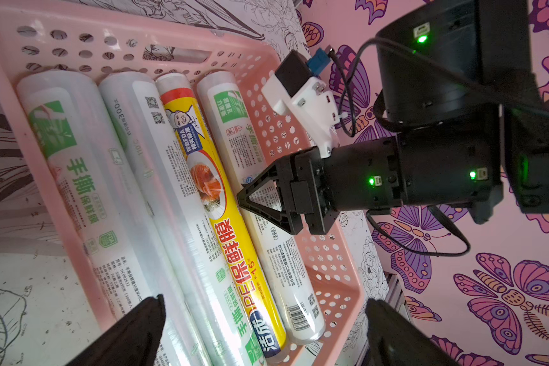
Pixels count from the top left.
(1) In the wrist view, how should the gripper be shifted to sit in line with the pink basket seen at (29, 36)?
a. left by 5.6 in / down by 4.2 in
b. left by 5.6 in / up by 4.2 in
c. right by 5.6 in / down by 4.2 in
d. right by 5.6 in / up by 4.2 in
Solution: b.
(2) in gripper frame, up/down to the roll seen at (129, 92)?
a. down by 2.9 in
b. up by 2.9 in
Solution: b.
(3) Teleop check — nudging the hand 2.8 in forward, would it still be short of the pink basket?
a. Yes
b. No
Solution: a.
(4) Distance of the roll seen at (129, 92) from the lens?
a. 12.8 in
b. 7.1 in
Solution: b.
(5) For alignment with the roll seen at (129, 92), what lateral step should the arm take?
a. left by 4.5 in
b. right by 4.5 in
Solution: a.
